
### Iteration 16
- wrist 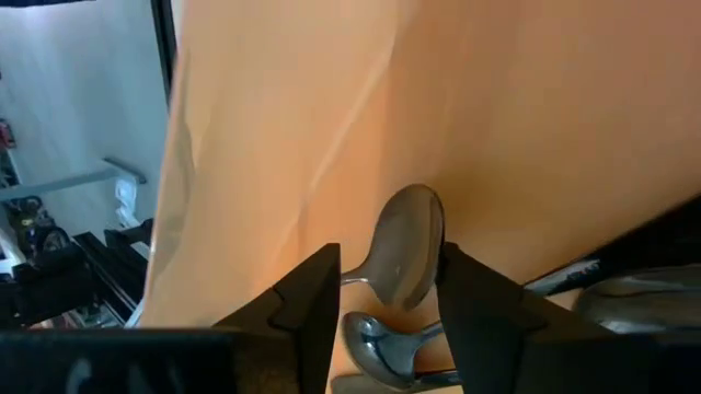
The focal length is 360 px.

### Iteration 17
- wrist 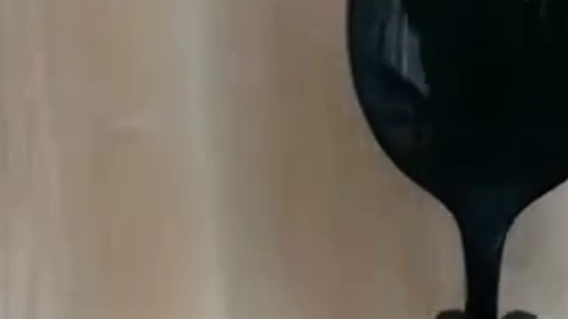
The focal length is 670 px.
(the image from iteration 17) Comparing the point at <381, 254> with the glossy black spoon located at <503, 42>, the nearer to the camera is the glossy black spoon located at <503, 42>.
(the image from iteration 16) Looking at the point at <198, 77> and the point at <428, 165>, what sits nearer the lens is the point at <428, 165>.
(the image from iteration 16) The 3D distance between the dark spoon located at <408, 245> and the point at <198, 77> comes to 0.152 meters.
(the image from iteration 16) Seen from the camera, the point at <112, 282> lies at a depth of 0.378 meters.
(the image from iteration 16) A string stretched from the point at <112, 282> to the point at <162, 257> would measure 0.204 meters.
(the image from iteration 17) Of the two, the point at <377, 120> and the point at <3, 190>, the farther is the point at <3, 190>.
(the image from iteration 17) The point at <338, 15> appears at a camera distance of 0.108 meters.
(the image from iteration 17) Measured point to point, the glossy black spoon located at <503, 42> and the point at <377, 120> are 0.020 meters apart.
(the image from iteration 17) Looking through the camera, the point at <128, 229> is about 0.120 meters away.
